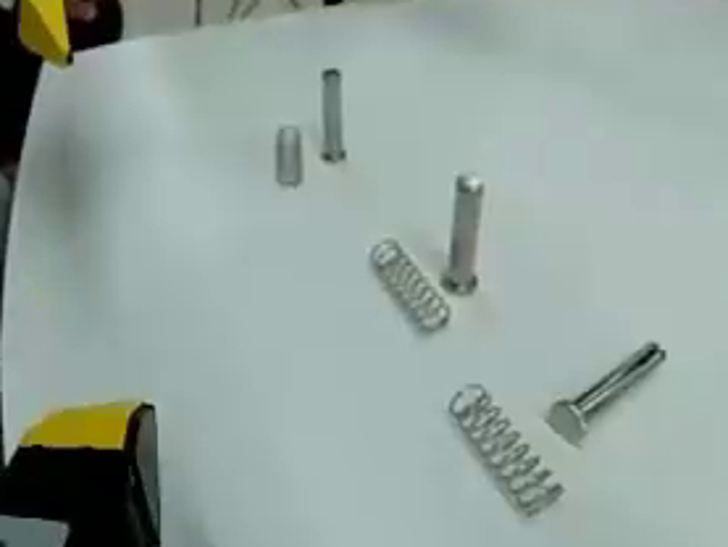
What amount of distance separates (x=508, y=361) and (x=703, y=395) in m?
0.09

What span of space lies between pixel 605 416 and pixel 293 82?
1.240 feet

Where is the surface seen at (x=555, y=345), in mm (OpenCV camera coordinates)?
(81, 33, 229)

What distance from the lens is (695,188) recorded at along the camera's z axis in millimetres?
322

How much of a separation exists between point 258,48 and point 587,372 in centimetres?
46.7

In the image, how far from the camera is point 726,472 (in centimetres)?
16.9

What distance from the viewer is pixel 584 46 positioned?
552mm

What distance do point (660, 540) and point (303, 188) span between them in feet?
0.87

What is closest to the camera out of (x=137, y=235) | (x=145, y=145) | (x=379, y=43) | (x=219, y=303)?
(x=219, y=303)

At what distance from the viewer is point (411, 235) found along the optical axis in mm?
293

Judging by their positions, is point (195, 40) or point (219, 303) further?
point (195, 40)

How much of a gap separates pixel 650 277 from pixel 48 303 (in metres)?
0.31

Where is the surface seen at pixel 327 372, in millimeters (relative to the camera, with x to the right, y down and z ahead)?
(-15, 40, 224)

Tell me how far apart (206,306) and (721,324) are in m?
0.24

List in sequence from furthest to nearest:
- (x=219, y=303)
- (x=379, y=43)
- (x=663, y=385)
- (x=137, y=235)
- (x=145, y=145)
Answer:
(x=379, y=43) → (x=145, y=145) → (x=137, y=235) → (x=219, y=303) → (x=663, y=385)

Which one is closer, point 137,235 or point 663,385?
point 663,385

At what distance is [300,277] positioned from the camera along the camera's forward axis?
0.27 meters

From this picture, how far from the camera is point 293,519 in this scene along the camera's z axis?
175 mm

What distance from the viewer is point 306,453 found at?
0.20 metres

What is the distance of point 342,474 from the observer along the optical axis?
188 mm

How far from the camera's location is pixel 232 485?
184mm

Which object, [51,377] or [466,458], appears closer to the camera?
[466,458]

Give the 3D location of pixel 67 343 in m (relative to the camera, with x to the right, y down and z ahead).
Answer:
(-0.139, 0.037, 0.233)
